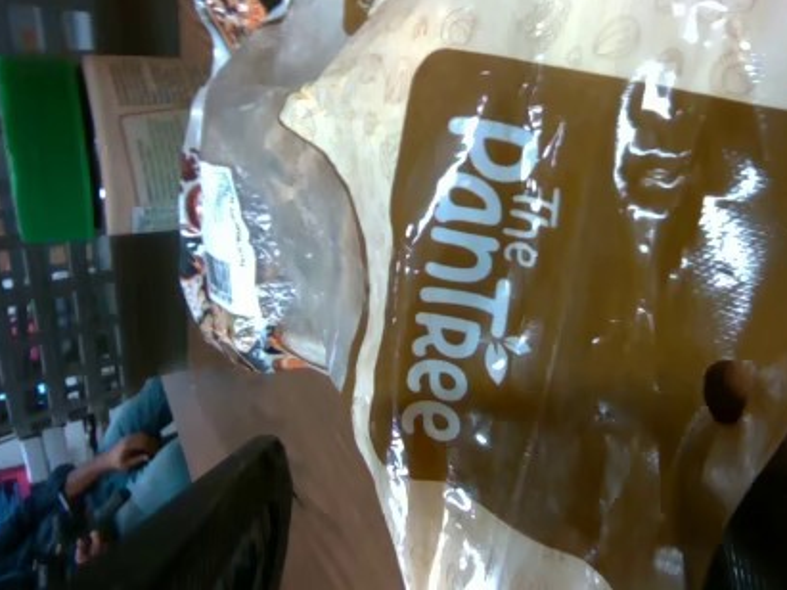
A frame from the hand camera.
Distance and direction, both horizontal and vertical, from the gripper's aim to the plastic bag @ (615,108) in cm?
=> Move 1.9 centimeters right and 5.3 centimeters up.
how far ahead along the gripper direction is the plastic bag @ (615,108)
(in cm)
=> 1.0 centimeters from the fingertips.
